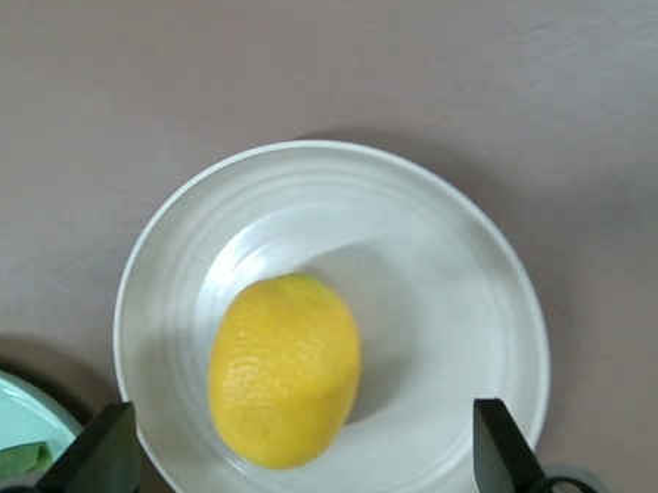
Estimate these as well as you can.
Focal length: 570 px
Query: left or right for the lemon at (286, 346)
Result: left
Query: 0.025 m forward along the gripper axis — would that still leave it short of the lemon at (286, 346)?
Result: Yes
